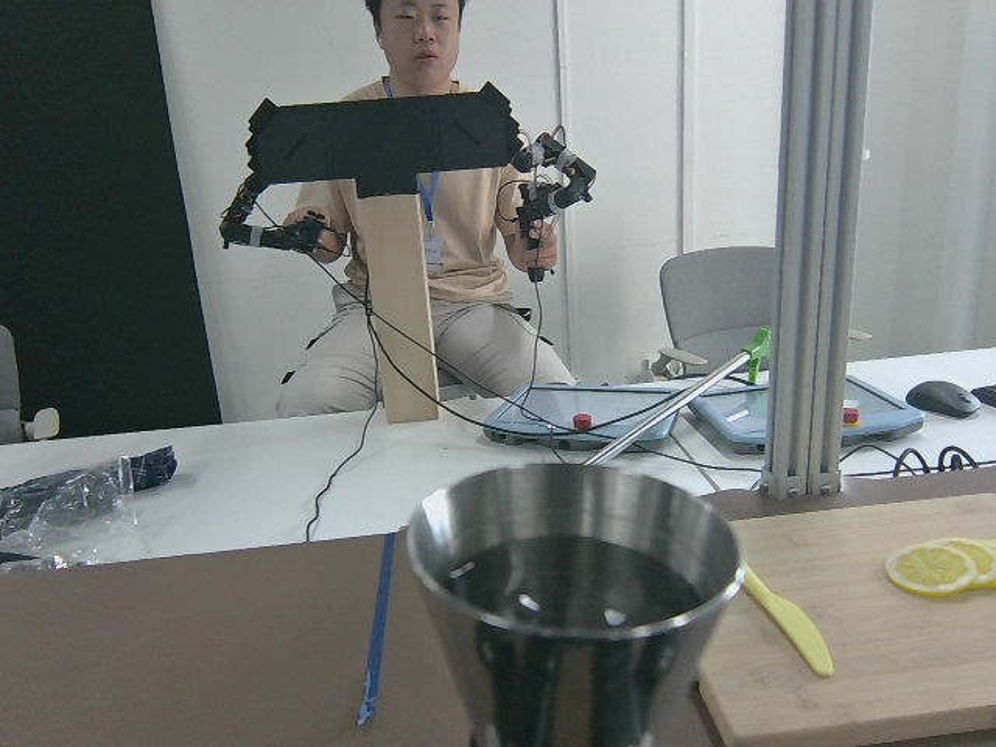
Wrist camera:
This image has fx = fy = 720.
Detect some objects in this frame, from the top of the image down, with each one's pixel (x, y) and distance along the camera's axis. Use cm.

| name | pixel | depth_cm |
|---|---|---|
| gray office chair | [716, 301] | 215.7 |
| black computer mouse | [950, 399] | 113.5 |
| clear plastic bag | [58, 520] | 90.9 |
| lemon slice | [923, 568] | 52.8 |
| yellow knife | [789, 617] | 49.1 |
| wooden cutting board | [908, 666] | 44.3 |

